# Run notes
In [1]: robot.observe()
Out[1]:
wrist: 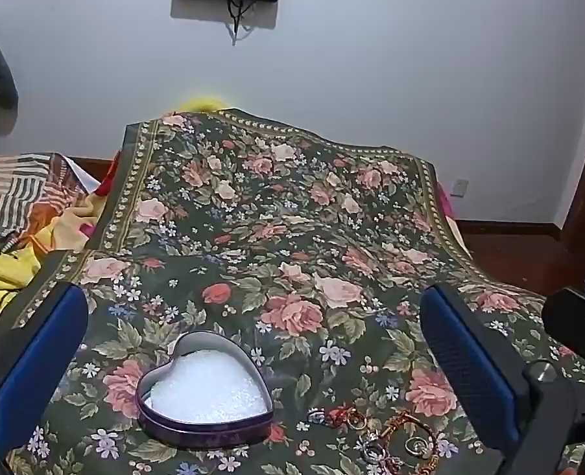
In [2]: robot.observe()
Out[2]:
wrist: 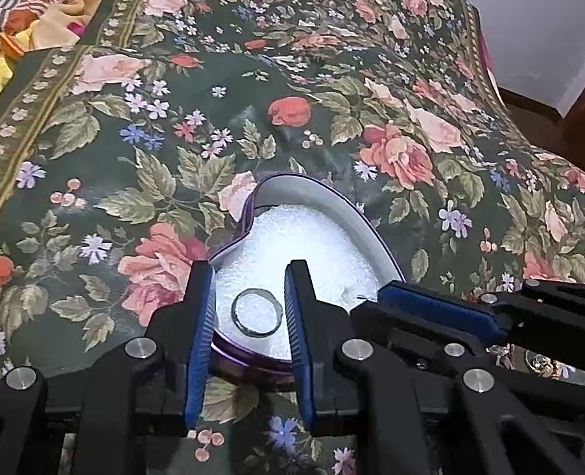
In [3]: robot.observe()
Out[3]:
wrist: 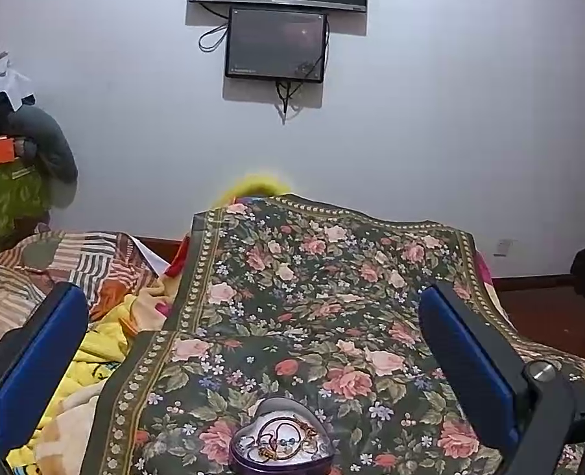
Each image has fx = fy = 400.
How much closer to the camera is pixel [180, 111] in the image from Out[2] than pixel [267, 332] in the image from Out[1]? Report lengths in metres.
0.12

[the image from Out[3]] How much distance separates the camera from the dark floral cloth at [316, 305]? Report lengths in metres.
0.74

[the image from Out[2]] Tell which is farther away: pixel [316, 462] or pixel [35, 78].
pixel [35, 78]

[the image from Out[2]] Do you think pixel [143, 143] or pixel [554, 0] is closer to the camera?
pixel [143, 143]

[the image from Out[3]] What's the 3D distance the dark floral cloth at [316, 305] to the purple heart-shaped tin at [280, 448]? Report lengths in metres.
0.40

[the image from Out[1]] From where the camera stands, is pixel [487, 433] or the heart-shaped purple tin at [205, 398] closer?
pixel [487, 433]

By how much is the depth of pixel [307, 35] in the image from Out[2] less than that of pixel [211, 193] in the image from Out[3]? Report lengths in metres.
1.25

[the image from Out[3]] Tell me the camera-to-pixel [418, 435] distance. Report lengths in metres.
0.40

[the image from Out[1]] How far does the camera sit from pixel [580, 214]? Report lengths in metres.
1.82

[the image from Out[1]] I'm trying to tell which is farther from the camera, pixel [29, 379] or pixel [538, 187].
pixel [538, 187]

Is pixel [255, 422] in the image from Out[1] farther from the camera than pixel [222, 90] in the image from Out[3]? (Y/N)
N

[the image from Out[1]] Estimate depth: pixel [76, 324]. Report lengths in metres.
0.10

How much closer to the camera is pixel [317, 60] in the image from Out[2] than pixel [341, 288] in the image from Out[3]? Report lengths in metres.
0.48

